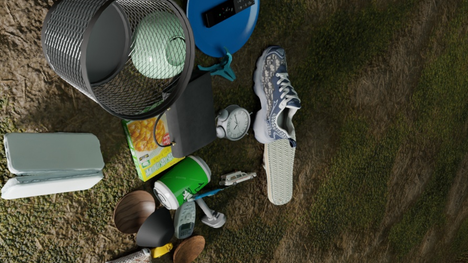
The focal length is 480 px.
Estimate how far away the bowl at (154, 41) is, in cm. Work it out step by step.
Edges: (158, 11), (158, 79)
Real size across the line of sight ≈ 15.0 cm
Apparent size = 79 − 11 = 68 px
Distance = focal length × real size / apparent size = 480 × 15.0 / 68 = 105.9 cm
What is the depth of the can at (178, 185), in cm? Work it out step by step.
Edges: (159, 201), (205, 162)
Real size across the line of sight ≈ 15.4 cm
Apparent size = √((205 − 159)² + (201 − 162)²) = 60 px
Distance = focal length × real size / apparent size = 480 × 15.4 / 60 = 123.2 cm
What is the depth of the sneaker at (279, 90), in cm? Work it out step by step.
Edges: (276, 45), (276, 140)
Real size across the line of sight ≈ 25.4 cm
Apparent size = 140 − 45 = 95 px
Distance = focal length × real size / apparent size = 480 × 25.4 / 95 = 128.3 cm
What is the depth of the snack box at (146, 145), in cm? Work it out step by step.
Edges: (126, 120), (146, 181)
Real size across the line of sight ≈ 15.6 cm
Apparent size = √((146 − 126)² + (181 − 120)²) = 64 px
Distance = focal length × real size / apparent size = 480 × 15.6 / 64 = 117.0 cm
